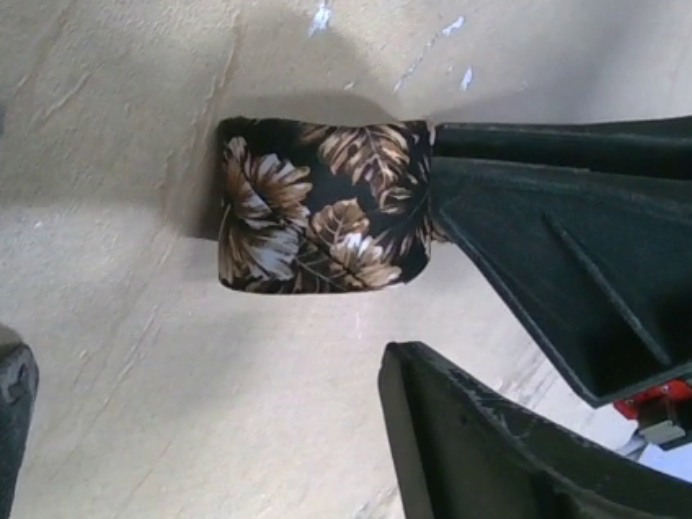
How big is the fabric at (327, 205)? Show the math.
Actual size ≈ 4.9 cm
Endpoints: (224, 205), (428, 205)
Apparent size = 428 - 224 = 204 px
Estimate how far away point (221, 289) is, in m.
0.182
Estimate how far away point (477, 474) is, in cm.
10.3
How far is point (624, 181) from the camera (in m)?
0.167
